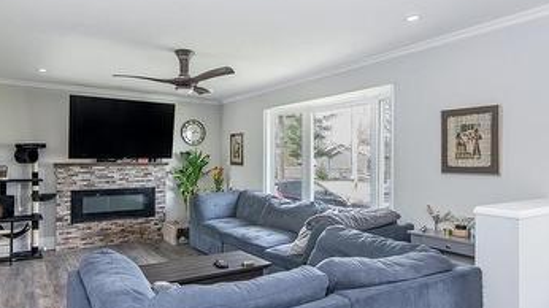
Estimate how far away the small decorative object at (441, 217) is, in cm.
365.2
